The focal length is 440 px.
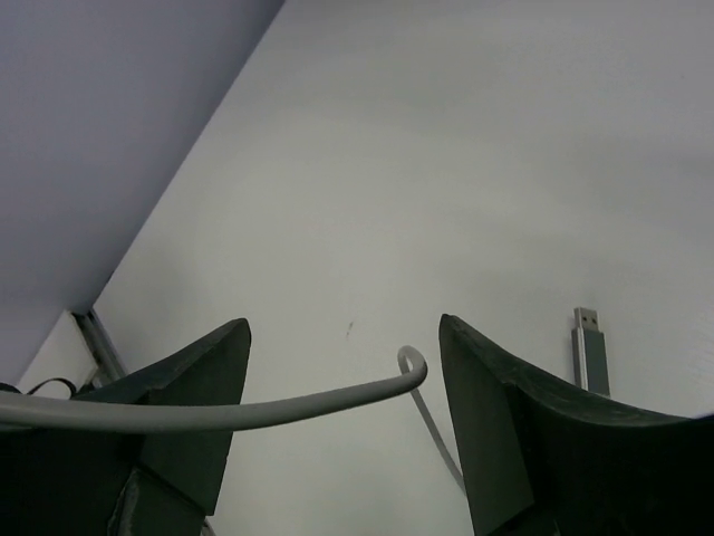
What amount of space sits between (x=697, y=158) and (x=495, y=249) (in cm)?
11.8

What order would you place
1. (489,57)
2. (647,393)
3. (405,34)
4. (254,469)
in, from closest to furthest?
(647,393) → (254,469) → (489,57) → (405,34)

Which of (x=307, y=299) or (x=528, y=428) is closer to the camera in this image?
(x=528, y=428)

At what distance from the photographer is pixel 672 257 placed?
226 mm

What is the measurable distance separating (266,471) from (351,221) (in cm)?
20.8

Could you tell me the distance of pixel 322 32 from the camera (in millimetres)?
539

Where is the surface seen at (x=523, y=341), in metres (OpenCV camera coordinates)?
(0.095, 0.040, 0.254)

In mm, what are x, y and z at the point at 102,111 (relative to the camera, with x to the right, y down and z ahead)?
(-356, -222, 604)

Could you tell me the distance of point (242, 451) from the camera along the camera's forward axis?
1.143ft

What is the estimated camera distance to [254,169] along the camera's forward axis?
504 millimetres

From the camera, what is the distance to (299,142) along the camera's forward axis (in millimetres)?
472

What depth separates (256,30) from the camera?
2.259 ft

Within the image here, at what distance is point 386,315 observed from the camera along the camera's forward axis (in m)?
0.318

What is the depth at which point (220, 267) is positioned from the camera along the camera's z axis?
468 millimetres

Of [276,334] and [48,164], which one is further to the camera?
[48,164]

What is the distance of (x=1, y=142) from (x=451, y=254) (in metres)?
0.591

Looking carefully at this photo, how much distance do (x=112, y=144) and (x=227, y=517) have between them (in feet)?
1.756
